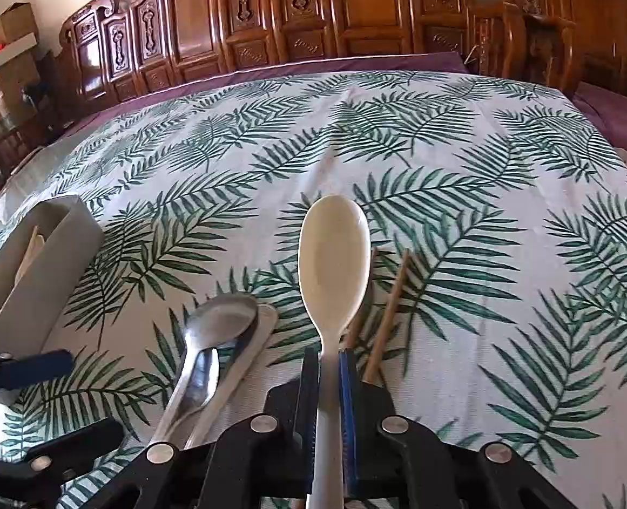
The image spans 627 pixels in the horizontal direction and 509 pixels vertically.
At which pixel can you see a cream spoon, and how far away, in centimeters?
(334, 259), 14.3 centimeters

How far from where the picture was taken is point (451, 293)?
0.183 metres

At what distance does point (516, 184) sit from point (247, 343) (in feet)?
0.806

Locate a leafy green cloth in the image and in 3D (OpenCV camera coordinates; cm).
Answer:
(519,249), at (14.0, -0.6, 19.6)

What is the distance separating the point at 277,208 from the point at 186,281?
9.2 centimetres

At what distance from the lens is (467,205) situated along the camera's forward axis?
0.764 feet

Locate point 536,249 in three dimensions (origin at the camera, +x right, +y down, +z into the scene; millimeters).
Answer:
(153, -6, 193)

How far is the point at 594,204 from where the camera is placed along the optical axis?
21.2 centimetres

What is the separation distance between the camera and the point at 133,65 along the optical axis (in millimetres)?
1215

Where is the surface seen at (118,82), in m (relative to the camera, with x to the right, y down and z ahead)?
(-0.972, -0.867, 1.284)

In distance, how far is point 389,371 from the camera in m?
0.158

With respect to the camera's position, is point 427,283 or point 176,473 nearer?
point 176,473

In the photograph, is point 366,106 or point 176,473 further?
point 366,106

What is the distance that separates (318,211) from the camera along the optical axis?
0.151 m

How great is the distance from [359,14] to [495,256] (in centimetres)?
109.2

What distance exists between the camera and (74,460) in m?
0.092

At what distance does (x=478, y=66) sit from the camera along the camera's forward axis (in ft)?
2.418

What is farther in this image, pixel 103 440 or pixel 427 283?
pixel 427 283

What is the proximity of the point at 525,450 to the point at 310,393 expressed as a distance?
115 millimetres
